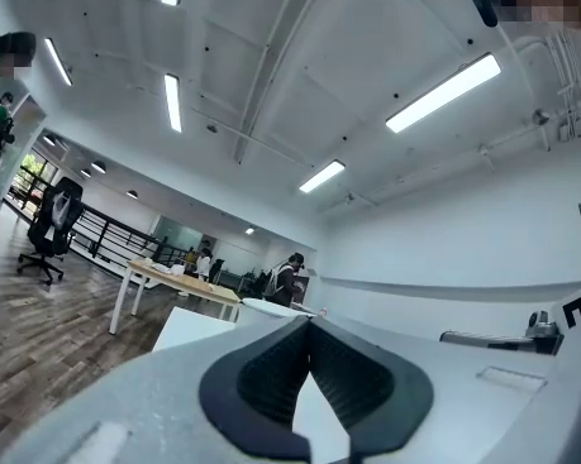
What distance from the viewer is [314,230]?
4.67 meters

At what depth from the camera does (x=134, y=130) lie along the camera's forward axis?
129.31 inches

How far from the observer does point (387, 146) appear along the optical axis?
239.5 centimetres

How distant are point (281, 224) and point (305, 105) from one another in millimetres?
2616

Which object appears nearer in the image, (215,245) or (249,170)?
(249,170)

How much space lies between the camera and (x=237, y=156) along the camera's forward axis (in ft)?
13.01

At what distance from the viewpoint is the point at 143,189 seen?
5.13 m

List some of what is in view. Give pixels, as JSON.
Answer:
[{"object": "white ceiling", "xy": [276, 43]}]

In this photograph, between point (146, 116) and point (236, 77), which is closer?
point (236, 77)

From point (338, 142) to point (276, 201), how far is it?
2110mm

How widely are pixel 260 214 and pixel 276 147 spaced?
151.8 cm

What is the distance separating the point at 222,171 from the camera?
4.00 metres

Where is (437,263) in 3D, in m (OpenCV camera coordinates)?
(1.905, 0.430, 2.081)

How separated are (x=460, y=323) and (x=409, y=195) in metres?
2.08

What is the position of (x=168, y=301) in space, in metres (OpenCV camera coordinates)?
(-2.143, 1.229, 2.992)

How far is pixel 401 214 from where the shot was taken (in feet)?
9.39

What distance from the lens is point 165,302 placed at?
2.82 m

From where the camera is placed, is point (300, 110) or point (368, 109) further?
point (300, 110)
